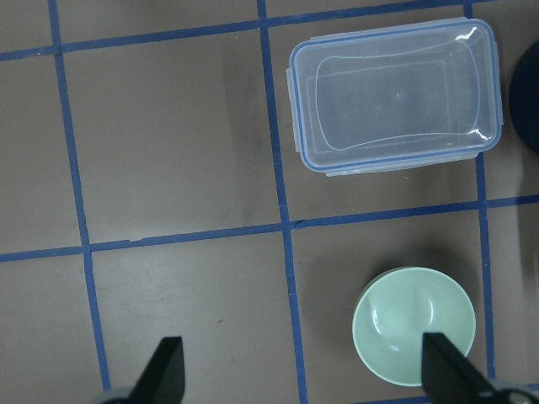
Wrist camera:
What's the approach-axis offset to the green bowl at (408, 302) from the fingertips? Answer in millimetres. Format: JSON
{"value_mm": 308}
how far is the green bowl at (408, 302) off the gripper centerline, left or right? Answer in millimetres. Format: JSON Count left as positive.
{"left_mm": -154}
